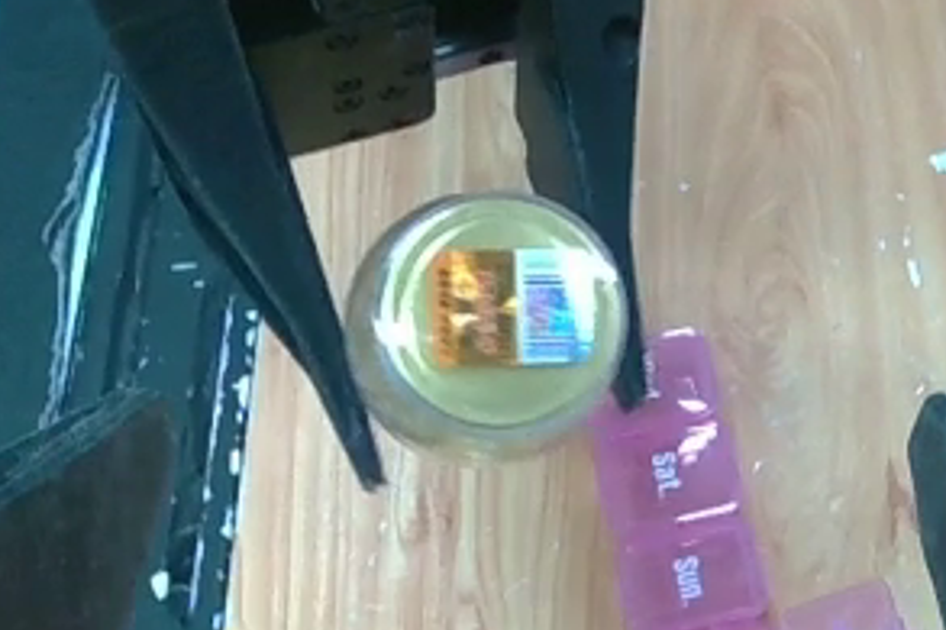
(1) Ignore everything else; how wide is the bottle located at <489, 302>?
[A] 0.067 m
[B] 0.045 m
Solution: [B]
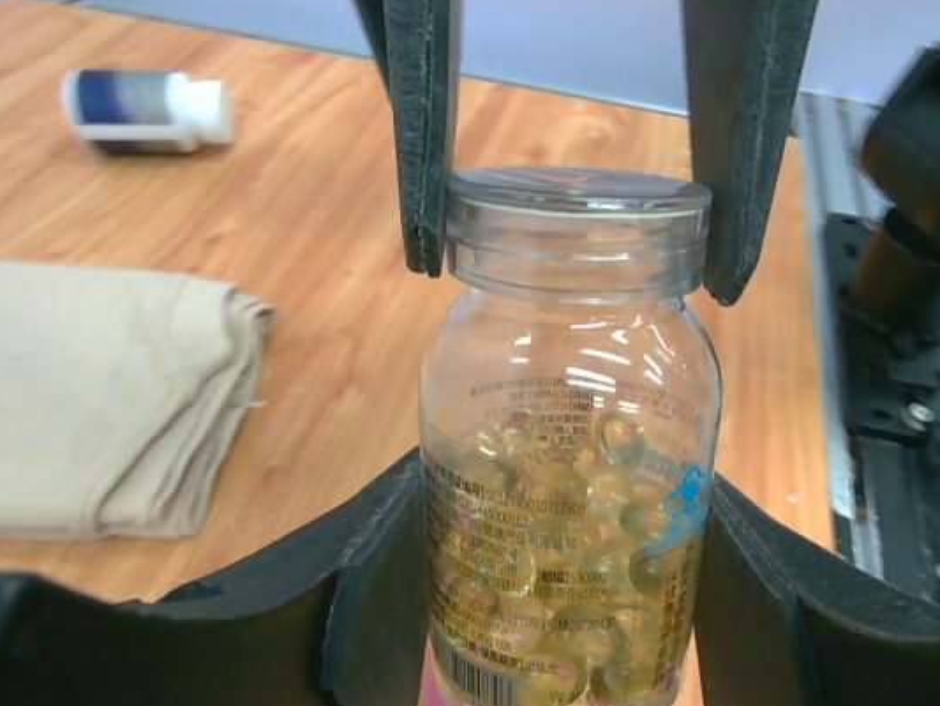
(2) Ignore everything else; how wide is the white cap? Report lengths in metres.
Solution: 0.032 m
